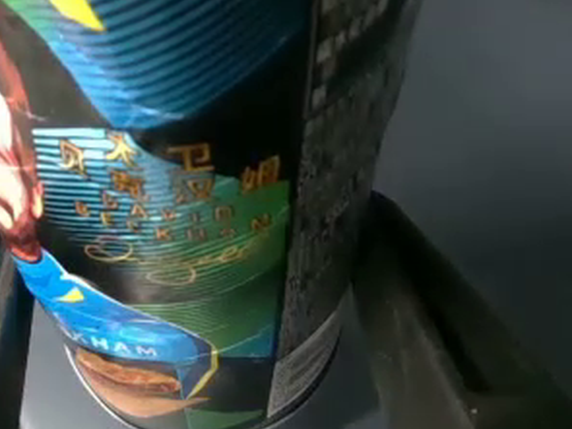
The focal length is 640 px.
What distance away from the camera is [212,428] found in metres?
0.12

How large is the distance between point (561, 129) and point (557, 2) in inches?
2.68

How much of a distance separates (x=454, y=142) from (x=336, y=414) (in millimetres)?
115

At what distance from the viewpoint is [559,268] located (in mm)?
233

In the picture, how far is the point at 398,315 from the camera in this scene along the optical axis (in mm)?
108

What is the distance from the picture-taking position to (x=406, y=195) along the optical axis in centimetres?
24.4

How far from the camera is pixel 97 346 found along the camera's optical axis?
0.331ft

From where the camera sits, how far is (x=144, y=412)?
119mm

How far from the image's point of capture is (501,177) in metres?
0.25

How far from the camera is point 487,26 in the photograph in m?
0.29

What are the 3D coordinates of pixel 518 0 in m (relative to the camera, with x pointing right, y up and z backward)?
(0.096, 0.091, -0.297)

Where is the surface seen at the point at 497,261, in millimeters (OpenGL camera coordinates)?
(69, -16, -233)

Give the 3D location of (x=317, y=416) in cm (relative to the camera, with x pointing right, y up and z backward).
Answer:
(0.9, -6.2, -20.0)

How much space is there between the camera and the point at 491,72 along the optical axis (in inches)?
10.88
